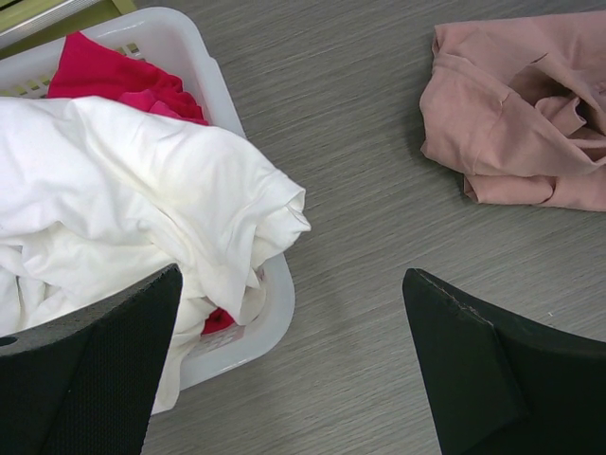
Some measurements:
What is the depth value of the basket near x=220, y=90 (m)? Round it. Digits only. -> 0.25
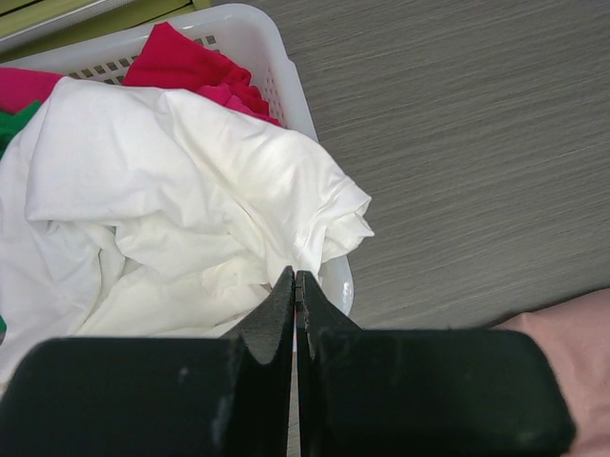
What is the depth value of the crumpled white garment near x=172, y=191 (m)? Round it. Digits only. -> 0.22
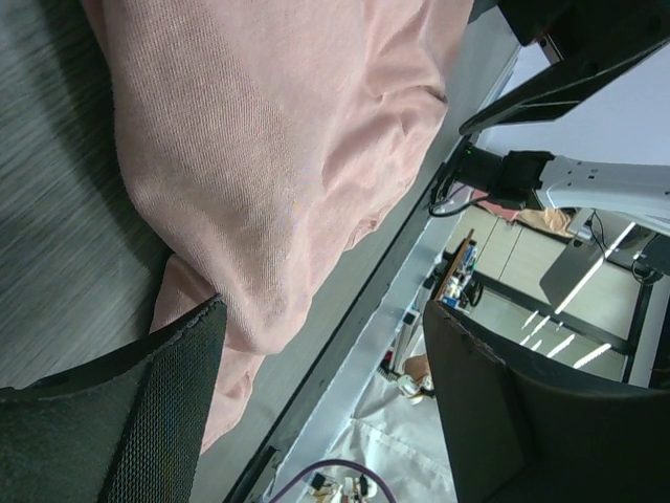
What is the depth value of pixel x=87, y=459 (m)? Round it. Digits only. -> 0.06
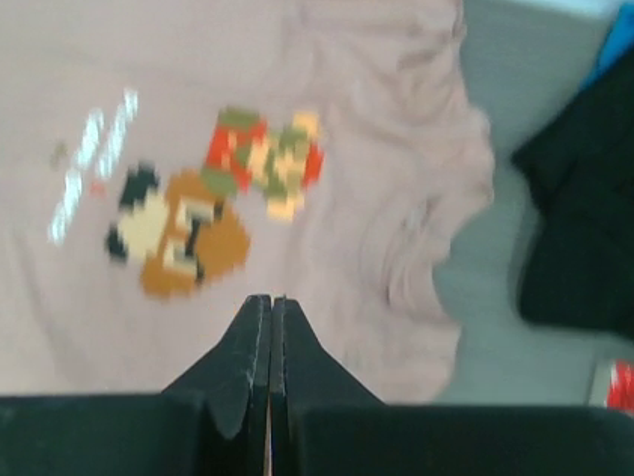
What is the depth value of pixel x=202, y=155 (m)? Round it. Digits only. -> 0.48
